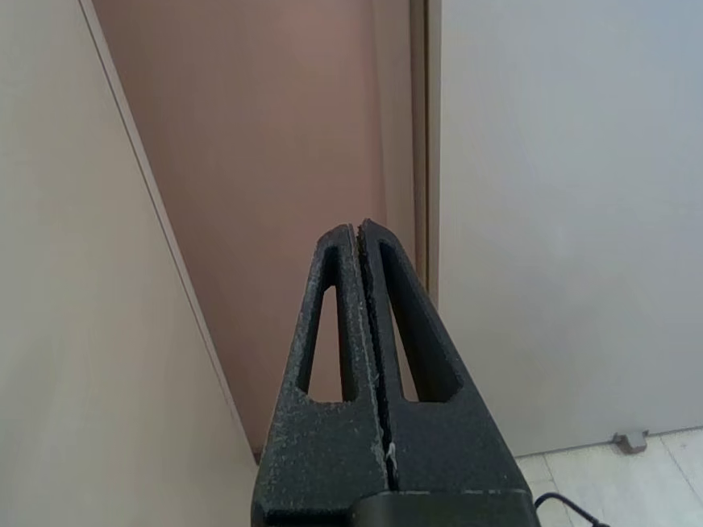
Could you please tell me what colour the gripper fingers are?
The gripper fingers are black.
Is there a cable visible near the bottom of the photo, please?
Yes, part of a thin dark cable is visible on the floor near the bottom right.
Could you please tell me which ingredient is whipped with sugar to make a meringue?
Egg whites
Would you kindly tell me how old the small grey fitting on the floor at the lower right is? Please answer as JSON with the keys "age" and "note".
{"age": null, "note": "The photo does not show how old the fitting is, so I can't tell."}
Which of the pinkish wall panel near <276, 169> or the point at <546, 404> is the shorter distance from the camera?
The pinkish wall panel near <276, 169>.
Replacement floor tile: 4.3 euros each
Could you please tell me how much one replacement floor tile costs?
One replacement floor tile costs 4.3 euros.
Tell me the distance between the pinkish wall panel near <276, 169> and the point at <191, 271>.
Around 194 millimeters.
